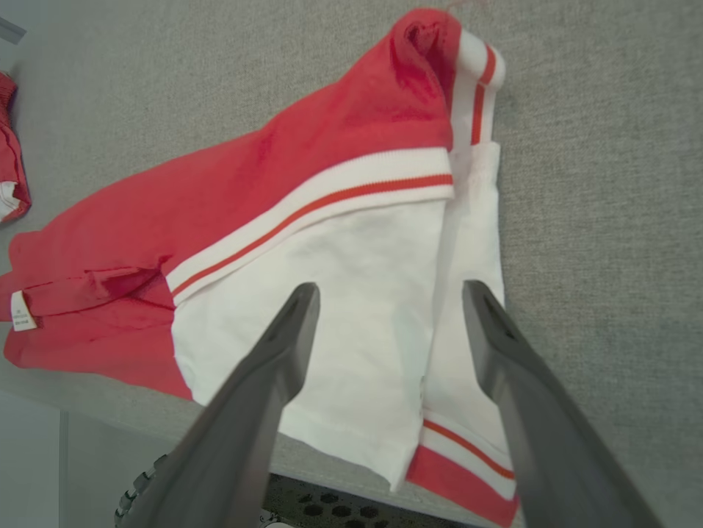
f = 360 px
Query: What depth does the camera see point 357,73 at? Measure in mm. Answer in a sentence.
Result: The depth of point 357,73 is 129 millimeters.
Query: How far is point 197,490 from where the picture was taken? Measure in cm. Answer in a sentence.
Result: Point 197,490 has a depth from the camera of 5.7 centimeters.
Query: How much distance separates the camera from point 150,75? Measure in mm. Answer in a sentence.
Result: Point 150,75 has a depth from the camera of 272 millimeters.
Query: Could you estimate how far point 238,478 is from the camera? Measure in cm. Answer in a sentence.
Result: The estimated depth of point 238,478 from the camera is 6.2 centimeters.
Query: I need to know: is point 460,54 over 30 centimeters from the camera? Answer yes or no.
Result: No.
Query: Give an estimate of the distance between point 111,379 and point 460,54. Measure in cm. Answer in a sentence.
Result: The direct distance between point 111,379 and point 460,54 works out to 32.1 centimeters.
